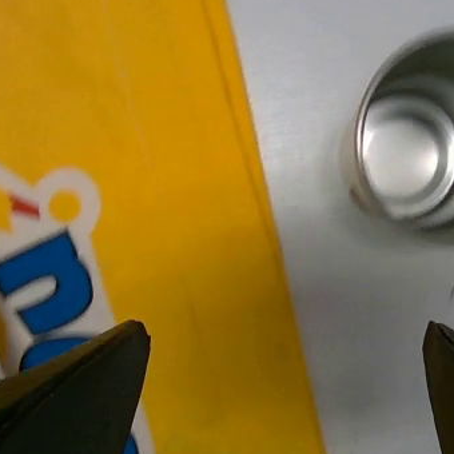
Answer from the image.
(1) If a vertical line through the gripper splits the frame and I delete the piece lacking the metal cup at (453, 152), is it the right or left piece that gets deleted?
Solution: left
(2) Suppose the yellow cloth at (60, 86) gets flicked horizontally so it leaves the picture as soon as possible. Does it go right or left?
Solution: left
(3) If the photo were rotated a quarter turn clockwise, would the yellow cloth at (60, 86) end up nearer the top or bottom?
Solution: top
(4) To make the centring error on the metal cup at (453, 152) worse, should the camera be rotated right or left?
Solution: left
